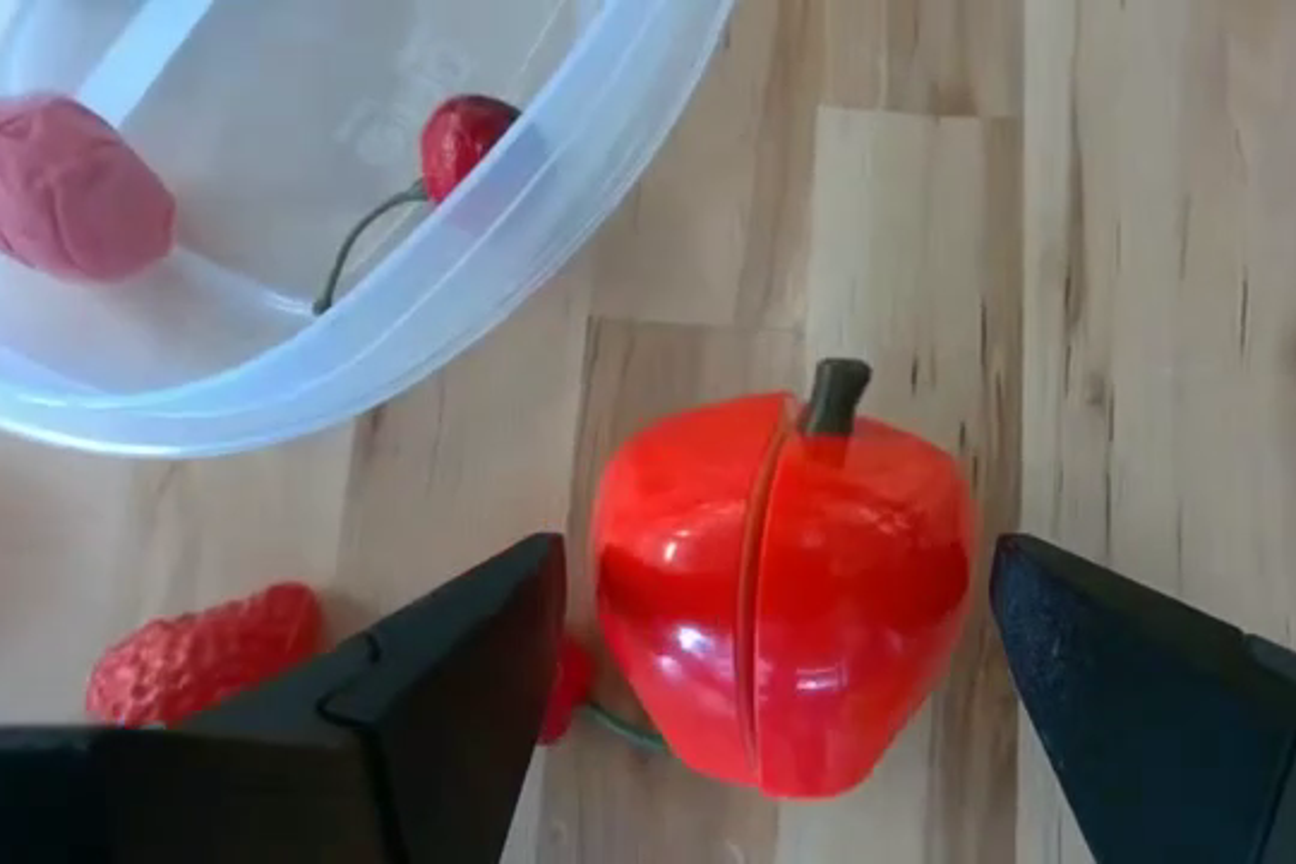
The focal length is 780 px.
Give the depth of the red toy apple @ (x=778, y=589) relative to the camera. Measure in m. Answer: 0.101 m.
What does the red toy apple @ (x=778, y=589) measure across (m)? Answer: 0.057 m.
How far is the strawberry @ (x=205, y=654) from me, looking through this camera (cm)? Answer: 12.2 cm.
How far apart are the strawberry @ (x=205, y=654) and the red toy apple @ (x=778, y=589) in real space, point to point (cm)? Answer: 9.3 cm.
